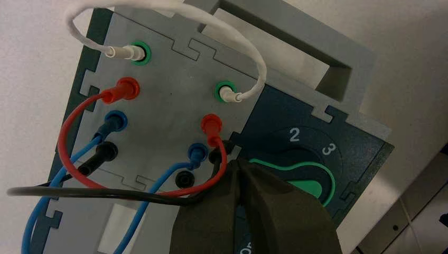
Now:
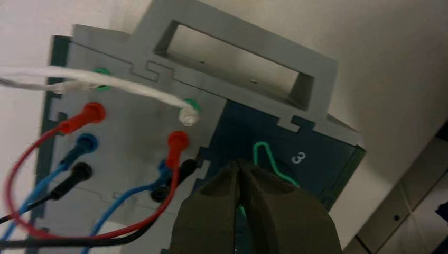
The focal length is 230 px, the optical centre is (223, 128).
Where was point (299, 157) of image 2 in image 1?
[329, 149]
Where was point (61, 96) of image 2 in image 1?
[95, 68]
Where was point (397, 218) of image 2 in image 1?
[395, 228]
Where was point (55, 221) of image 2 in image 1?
[69, 205]
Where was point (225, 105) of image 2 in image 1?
[262, 89]
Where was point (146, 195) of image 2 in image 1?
[171, 180]
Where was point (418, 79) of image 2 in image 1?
[431, 86]
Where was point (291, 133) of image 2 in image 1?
[324, 123]
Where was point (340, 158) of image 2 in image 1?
[369, 152]
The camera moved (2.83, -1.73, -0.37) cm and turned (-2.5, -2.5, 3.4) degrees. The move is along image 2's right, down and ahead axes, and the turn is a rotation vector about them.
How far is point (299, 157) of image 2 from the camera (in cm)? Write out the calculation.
Same point in image 1: (329, 149)
Lens distortion: small
Corrected for the turn = (329, 149) rotated by (2.5, 2.5, -3.4) degrees = (342, 133)
Shift in x = 342 − 299 = 43 px
Pixels from centre = 342 − 223 = 119 px
Depth = (focal length × move right − pixels from centre × move ahead) / shift = (230 × 2.83 − 119 × (-0.37)) / 43 = (650.9 − (-44.03)) / 43 = 694.93 / 43 = 16.2 cm
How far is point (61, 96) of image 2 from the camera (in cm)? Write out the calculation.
Same point in image 1: (95, 68)
Lens distortion: small
Corrected for the turn = (95, 68) rotated by (2.5, 2.5, -3.4) degrees = (103, 66)
Shift in x = 103 − 61 = 42 px
Pixels from centre = 103 − 223 = -120 px
Depth = (focal length × move right − pixels from centre × move ahead) / shift = (230 × 2.83 − (-120) × (-0.37)) / 42 = (650.9 − 44.4) / 42 = 606.5 / 42 = 14.4 cm
